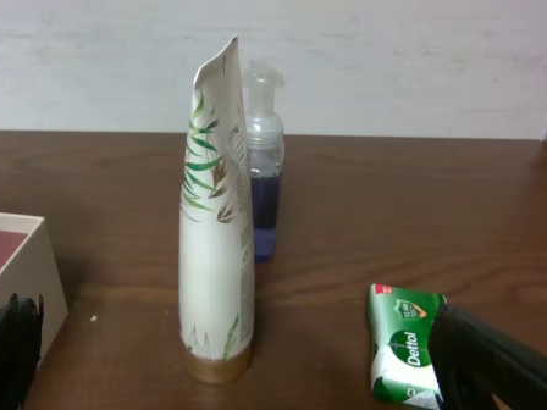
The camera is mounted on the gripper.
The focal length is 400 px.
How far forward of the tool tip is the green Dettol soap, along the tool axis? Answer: 6.2 inches or so.
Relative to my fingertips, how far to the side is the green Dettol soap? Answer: Roughly 4.9 inches right.
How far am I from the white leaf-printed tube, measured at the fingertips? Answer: About 4.3 inches.
